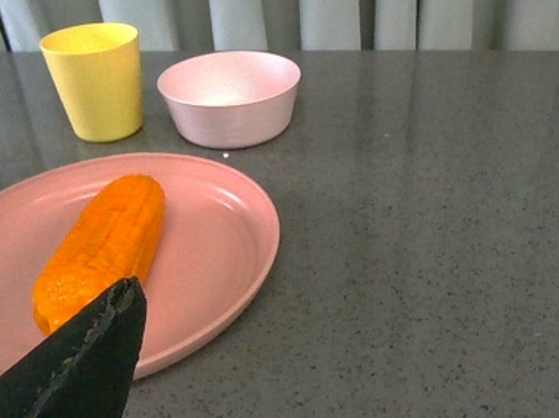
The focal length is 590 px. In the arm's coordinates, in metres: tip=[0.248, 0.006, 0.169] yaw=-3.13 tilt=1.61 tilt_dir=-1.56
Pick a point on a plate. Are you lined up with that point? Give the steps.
Plate: pixel (211, 227)
Spot straight below the gripper: below the image
Offset right in the image ≈ -0.081 m
Offset up in the image ≈ 0.236 m
Image right, in the arm's axes = (cos(yaw), sin(yaw)) = (cos(-3.13), sin(-3.13)) = (-1.000, -0.012)
Image up, in the arm's axes = (-sin(yaw), cos(yaw)) = (0.012, -1.000)
Move = offset right × image right + offset up × image up = -0.081 × (-1.000, -0.012) + 0.236 × (0.012, -1.000) = (0.084, -0.235) m
Target = tip + move = (0.248, 0.006) + (0.084, -0.235) = (0.332, -0.229) m
Distance to move = √(0.084² + (-0.235)²) = 0.250 m
Lined up (within 0.02 m)? 0.250 ≥ 0.02, so no
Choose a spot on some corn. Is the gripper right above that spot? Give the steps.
Corn: pixel (104, 247)
Spot straight below the gripper: below the image
Offset right in the image ≈ -0.119 m
Offset up in the image ≈ 0.161 m
Image right, in the arm's axes = (cos(yaw), sin(yaw)) = (cos(-3.13), sin(-3.13)) = (-1.000, -0.012)
Image up, in the arm's axes = (-sin(yaw), cos(yaw)) = (0.012, -1.000)
Move = offset right × image right + offset up × image up = -0.119 × (-1.000, -0.012) + 0.161 × (0.012, -1.000) = (0.121, -0.160) m
Target = tip + move = (0.248, 0.006) + (0.121, -0.160) = (0.369, -0.154) m
Distance to move = √(0.121² + (-0.160)²) = 0.201 m
Lined up (within 0.02 m)? 0.201 ≥ 0.02, so no
